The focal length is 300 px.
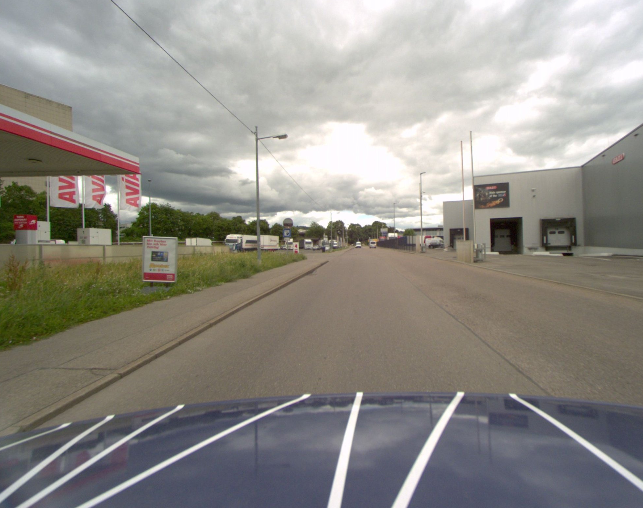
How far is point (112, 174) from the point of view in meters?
15.8

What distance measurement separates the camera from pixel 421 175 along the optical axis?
113 ft

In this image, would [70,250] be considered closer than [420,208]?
Yes

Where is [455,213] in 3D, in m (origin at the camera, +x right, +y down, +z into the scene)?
(27.11, -8.19, 56.39)

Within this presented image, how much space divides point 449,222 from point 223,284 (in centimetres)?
5478

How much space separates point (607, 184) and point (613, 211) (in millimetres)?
2931

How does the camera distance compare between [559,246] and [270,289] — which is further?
[559,246]

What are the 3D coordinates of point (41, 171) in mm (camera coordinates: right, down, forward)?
(-12882, -3884, 15761)

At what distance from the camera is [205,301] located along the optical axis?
893 centimetres

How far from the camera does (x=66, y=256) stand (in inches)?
493

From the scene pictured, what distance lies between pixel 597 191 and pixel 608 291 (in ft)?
92.1

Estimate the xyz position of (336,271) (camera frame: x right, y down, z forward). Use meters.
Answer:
(1.06, 1.02, 18.26)

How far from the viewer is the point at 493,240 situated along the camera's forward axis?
131ft

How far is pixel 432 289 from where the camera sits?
9779 mm

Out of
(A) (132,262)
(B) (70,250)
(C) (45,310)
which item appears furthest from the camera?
(A) (132,262)

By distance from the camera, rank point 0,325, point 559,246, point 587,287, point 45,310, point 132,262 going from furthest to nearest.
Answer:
point 559,246 → point 132,262 → point 587,287 → point 45,310 → point 0,325

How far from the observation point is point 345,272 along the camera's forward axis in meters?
17.0

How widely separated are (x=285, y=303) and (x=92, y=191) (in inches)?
1242

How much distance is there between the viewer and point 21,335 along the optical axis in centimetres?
545

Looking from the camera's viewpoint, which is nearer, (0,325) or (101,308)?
(0,325)

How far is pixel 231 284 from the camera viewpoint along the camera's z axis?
11685mm

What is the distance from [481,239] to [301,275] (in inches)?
1146

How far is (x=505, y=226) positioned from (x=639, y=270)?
3007 centimetres
